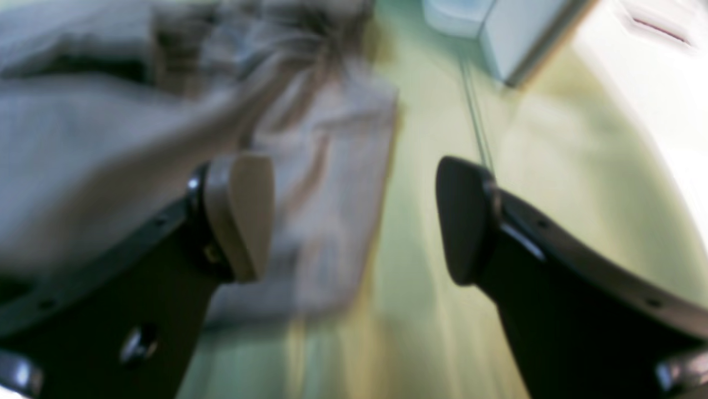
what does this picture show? a blurry close view of a crumpled grayish cloth on a pale greenish-yellow surface, with two dark gripper fingers in front.
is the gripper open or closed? it's open
How far does the spot at (518, 315) sit from the point at pixel (497, 32) (mm)? 329 mm
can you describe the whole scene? a wrinkled gray-blue cloth with brownish tones lies across the left side of a pale, yellowish-green surface. a whitish boxy object sits near the top right, next to a bright white area. two dark gripper fingers reach in from the bottom corners, and the background is quite blurry.
From the camera, how far is the point at pixel (497, 32) (mm)? 310 mm
Is the gap between the camera and the spot at (183, 278) smaller than 170 mm? yes
